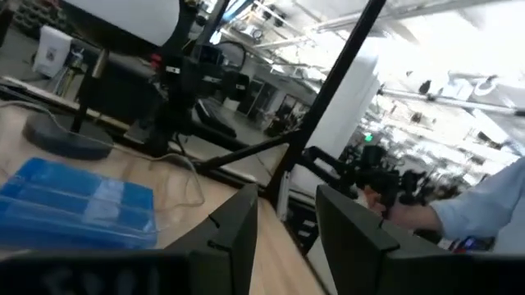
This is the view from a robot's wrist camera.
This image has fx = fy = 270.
Aiming the tool tip at the blue cases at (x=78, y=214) without moving forward requires 22.7 cm left and 11.9 cm down.
The forward offset of the blue cases from the gripper's fingertips along the tool axis is 16.4 cm.
